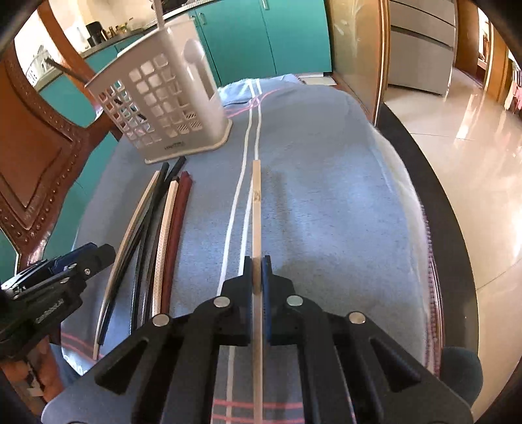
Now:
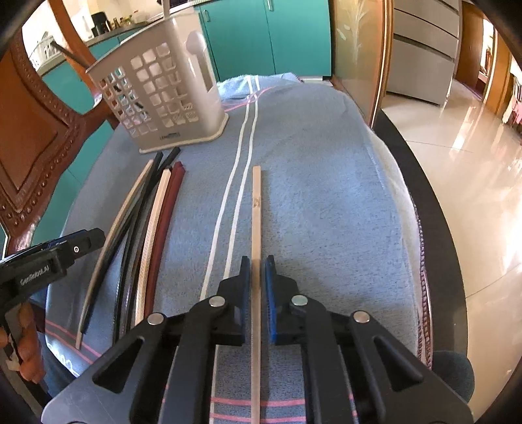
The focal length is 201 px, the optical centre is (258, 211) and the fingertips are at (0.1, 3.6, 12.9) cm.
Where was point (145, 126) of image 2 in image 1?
[148, 137]
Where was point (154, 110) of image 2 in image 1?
[156, 121]
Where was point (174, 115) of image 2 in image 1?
[177, 125]
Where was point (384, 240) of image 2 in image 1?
[392, 245]
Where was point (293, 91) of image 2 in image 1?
[296, 94]
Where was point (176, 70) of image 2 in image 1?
[176, 80]
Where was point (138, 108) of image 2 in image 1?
[140, 119]
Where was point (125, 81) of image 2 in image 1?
[125, 93]
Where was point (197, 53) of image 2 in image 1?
[195, 61]
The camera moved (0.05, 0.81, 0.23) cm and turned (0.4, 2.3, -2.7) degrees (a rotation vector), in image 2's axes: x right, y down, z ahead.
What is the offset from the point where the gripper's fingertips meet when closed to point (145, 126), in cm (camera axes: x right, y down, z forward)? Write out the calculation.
In image 1: (148, 137)
Lens distortion: too large to triangulate
Estimated depth ~ 21.3 cm
Right of the camera ~ -14.7 cm
Down from the camera ~ -11.0 cm
Offset = (right, down, depth) - fingertips = (-14.7, -11.0, 21.3) - (0.1, 3.6, 12.9) = (-14.8, -14.6, 8.4) cm
If I closed now, would that point be between the fingertips? no
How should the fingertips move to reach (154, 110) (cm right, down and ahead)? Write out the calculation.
In image 1: (156, 121)
Lens distortion: too large to triangulate
Estimated depth ~ 19.2 cm
Right of the camera ~ -12.3 cm
Down from the camera ~ -11.9 cm
Offset = (right, down, depth) - fingertips = (-12.3, -11.9, 19.2) - (0.1, 3.6, 12.9) = (-12.4, -15.5, 6.3) cm
If I closed now, would that point be between the fingertips? no
